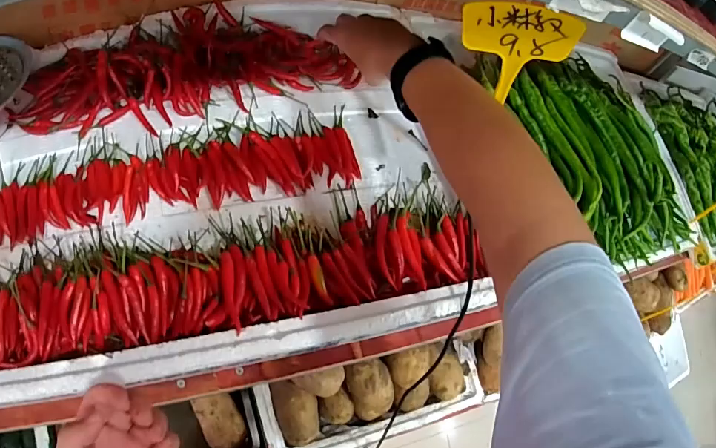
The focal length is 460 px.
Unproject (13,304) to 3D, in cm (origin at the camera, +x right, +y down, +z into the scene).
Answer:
(-29.7, 6.1, 30.9)

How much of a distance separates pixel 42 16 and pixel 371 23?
0.396 meters

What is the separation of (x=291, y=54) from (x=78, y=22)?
0.277 meters

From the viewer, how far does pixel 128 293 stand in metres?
0.353

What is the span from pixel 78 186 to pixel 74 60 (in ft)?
0.553

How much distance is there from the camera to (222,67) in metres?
0.519

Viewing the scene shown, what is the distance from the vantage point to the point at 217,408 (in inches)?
26.75

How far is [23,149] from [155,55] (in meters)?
0.192

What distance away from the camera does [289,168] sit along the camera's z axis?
48.9 cm

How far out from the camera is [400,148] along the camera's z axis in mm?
580

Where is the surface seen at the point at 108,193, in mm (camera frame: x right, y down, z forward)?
(-254, -39, 422)

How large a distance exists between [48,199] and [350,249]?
318 mm

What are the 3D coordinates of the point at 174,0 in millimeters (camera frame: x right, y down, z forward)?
(-209, -295, 500)

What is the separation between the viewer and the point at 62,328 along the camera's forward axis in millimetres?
328

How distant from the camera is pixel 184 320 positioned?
37.5cm

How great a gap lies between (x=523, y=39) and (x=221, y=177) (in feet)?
1.097

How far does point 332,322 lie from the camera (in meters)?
0.403

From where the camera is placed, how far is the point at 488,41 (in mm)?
372
